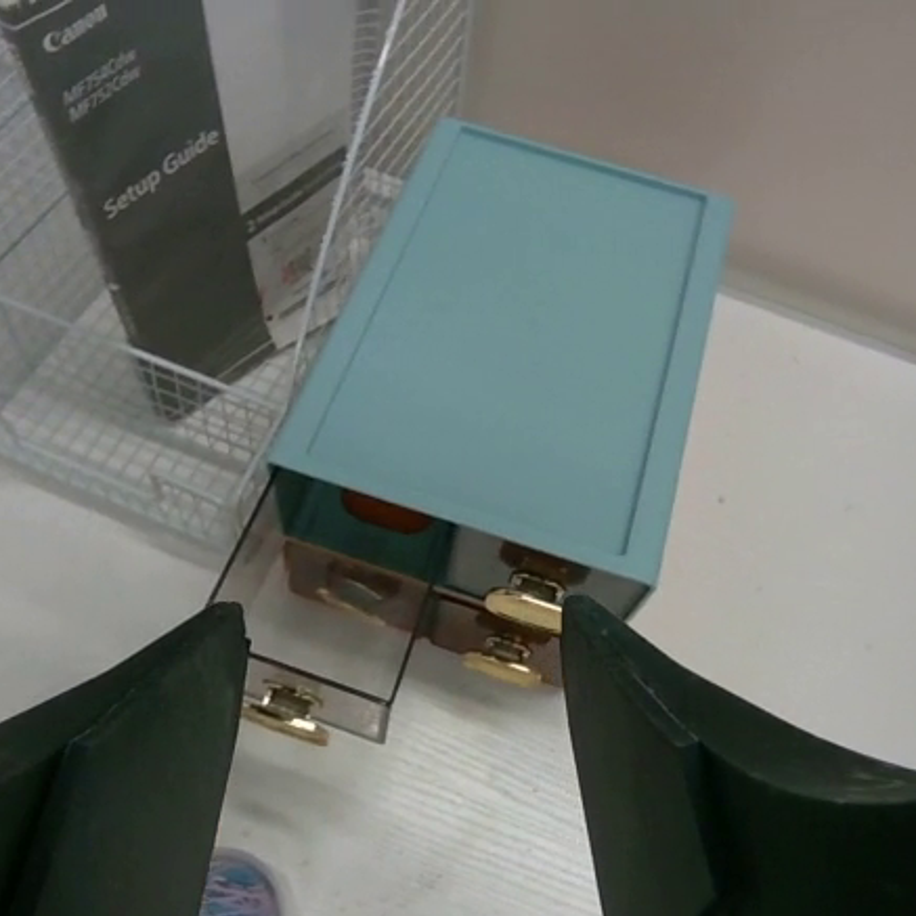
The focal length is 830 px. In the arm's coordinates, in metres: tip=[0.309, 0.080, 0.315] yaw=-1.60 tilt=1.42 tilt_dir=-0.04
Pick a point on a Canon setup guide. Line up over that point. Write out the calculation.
Canon setup guide: at (137, 168)
Where the gripper would land: (373, 866)
Error right in the image ≈ -0.119 m
Error up in the image ≈ 0.264 m
Image right, in the arm's axes = (cos(yaw), sin(yaw)) = (cos(-1.60), sin(-1.60)) = (-0.029, -1.000)
Image up, in the arm's axes = (-sin(yaw), cos(yaw)) = (1.000, -0.029)
Move = error right × image right + error up × image up = -0.119 × (-0.029, -1.000) + 0.264 × (1.000, -0.029) = (0.267, 0.111) m
New position = tip + move = (0.309, 0.080) + (0.267, 0.111) = (0.576, 0.191) m
Length of the move = √(0.267² + 0.111²) = 0.289 m
Lined up to begin with (within 0.02 m)? 0.289 ≥ 0.02, so no
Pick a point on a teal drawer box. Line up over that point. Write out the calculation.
Teal drawer box: at (514, 357)
Where the gripper would land: (373, 866)
Error right in the image ≈ 0.054 m
Error up in the image ≈ 0.189 m
Image right, in the arm's axes = (cos(yaw), sin(yaw)) = (cos(-1.60), sin(-1.60)) = (-0.029, -1.000)
Image up, in the arm's axes = (-sin(yaw), cos(yaw)) = (1.000, -0.029)
Move = error right × image right + error up × image up = 0.054 × (-0.029, -1.000) + 0.189 × (1.000, -0.029) = (0.187, -0.059) m
New position = tip + move = (0.309, 0.080) + (0.187, -0.059) = (0.496, 0.021) m
Length of the move = √(0.187² + (-0.059)²) = 0.196 m
Lined up to begin with (within 0.02 m)? 0.196 ≥ 0.02, so no
